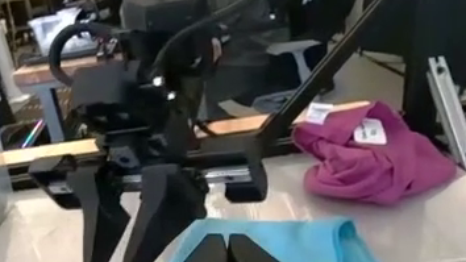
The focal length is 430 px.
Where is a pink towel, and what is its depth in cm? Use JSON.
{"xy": [366, 171], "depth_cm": 43.9}
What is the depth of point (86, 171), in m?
0.307
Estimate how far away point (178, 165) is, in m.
0.280
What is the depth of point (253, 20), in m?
1.625
